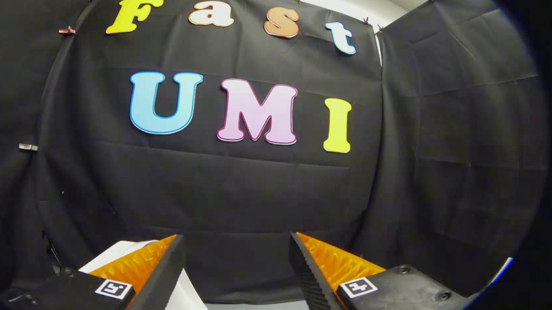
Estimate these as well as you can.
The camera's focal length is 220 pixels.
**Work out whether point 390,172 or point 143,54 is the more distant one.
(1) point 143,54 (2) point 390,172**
2

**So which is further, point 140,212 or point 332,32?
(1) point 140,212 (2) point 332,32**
2

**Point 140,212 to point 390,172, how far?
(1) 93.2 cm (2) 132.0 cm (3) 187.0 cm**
2

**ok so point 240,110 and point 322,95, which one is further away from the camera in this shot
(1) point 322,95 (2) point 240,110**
1

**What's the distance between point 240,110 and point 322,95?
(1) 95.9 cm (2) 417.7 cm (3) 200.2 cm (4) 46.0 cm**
4

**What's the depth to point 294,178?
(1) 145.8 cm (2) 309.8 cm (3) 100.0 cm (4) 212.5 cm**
3

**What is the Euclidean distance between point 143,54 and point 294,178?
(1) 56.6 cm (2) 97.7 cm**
2

